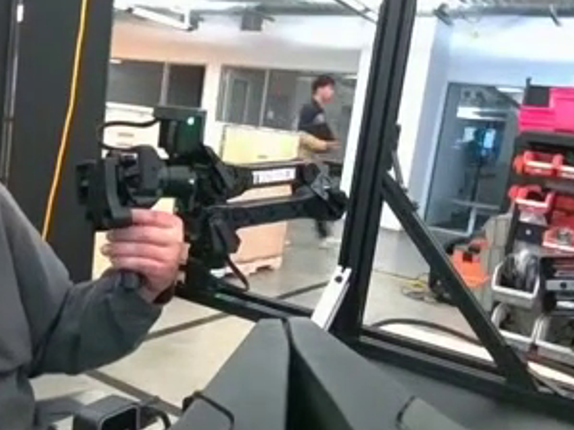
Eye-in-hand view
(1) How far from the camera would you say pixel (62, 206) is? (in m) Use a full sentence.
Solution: The depth at pixel (62, 206) is 2.28 meters.
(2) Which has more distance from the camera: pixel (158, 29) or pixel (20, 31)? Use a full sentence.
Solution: When pixel (20, 31) and pixel (158, 29) are compared by camera distance, the farther is pixel (158, 29).
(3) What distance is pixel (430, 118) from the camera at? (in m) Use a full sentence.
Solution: Pixel (430, 118) sits 4.68 meters from the camera.
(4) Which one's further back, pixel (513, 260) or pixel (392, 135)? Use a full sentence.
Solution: From the camera's viewpoint, the farther of pixel (513, 260) and pixel (392, 135) is pixel (513, 260).
